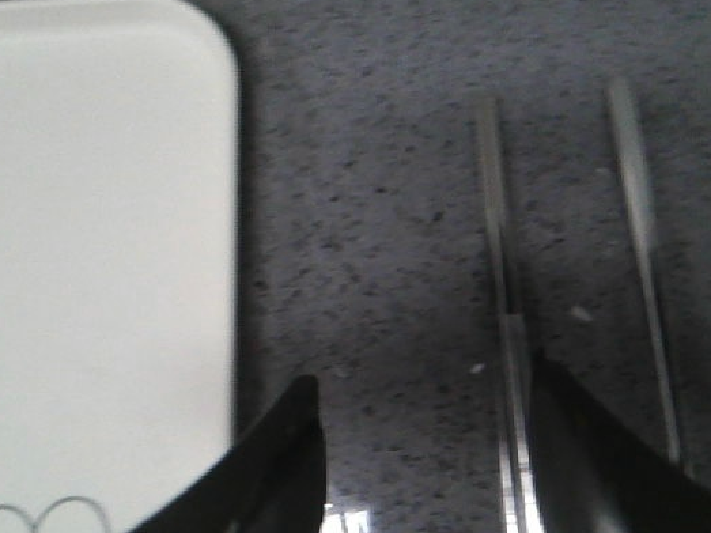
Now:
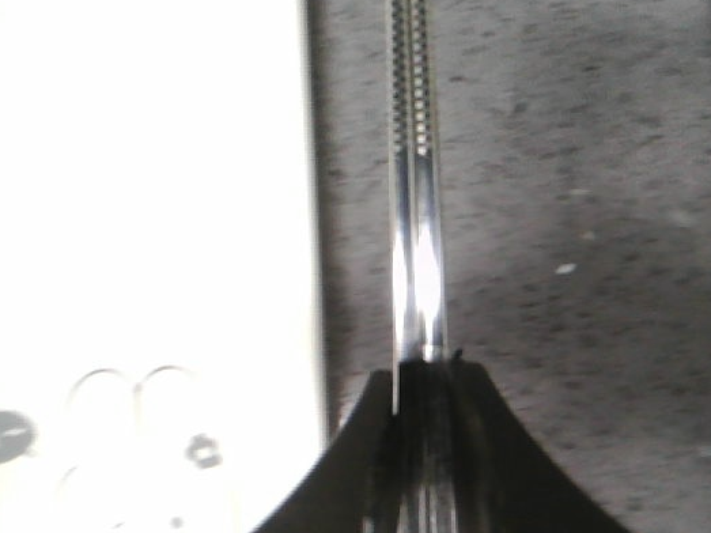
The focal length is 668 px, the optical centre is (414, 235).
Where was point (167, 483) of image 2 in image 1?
out of view
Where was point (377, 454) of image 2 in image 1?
on the gripper
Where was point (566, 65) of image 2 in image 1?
[473, 178]
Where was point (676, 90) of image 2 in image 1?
[571, 198]
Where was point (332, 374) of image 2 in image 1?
hidden
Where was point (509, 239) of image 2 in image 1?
[429, 341]
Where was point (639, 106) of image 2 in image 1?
[540, 213]
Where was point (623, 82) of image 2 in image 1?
[524, 192]
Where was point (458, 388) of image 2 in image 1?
on the gripper
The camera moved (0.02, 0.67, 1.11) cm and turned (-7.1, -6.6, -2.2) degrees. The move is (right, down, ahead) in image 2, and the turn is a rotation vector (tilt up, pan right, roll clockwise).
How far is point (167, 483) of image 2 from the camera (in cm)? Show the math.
Match in image 1: out of view, so can't triangulate
Estimated depth ≈ 21.1 cm
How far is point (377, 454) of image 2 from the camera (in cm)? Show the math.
Match in image 1: it moves with the camera, so can't triangulate
Estimated depth ≈ 8.5 cm
